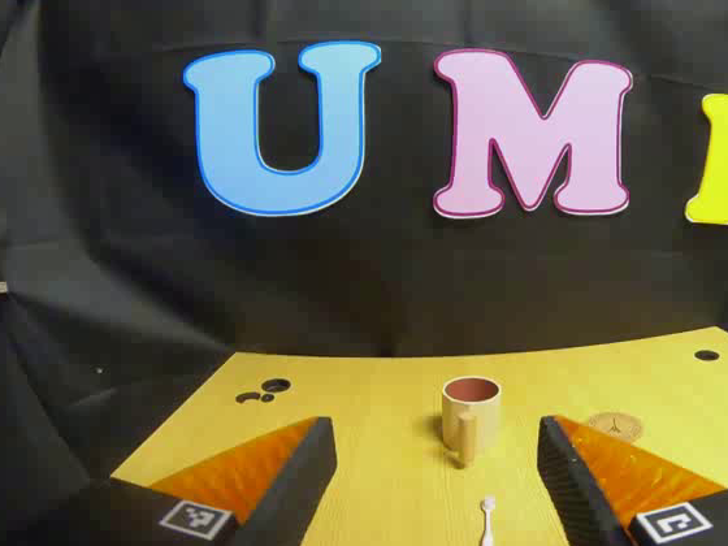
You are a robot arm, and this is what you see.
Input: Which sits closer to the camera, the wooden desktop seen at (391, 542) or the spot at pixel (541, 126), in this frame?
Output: the wooden desktop seen at (391, 542)
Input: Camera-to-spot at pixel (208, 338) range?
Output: 0.800 m
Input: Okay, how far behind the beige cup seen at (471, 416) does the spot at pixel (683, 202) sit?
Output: 0.176 m
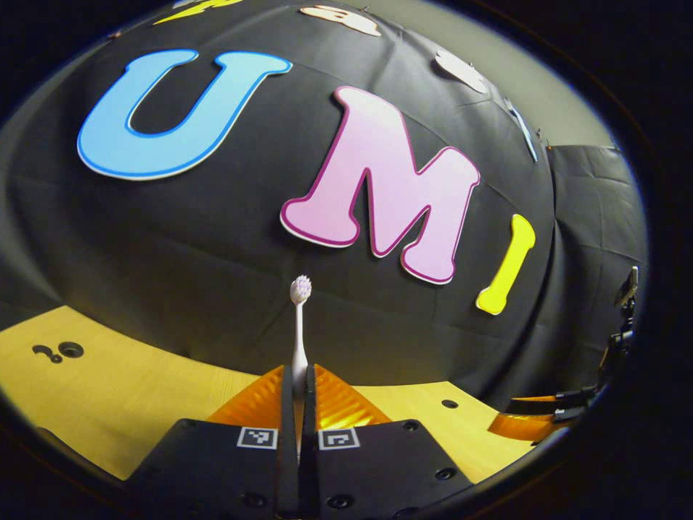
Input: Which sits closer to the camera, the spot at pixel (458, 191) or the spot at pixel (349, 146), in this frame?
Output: the spot at pixel (349, 146)
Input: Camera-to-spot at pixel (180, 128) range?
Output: 0.210 m
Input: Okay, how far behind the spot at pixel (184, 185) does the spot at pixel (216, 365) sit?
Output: 0.094 m
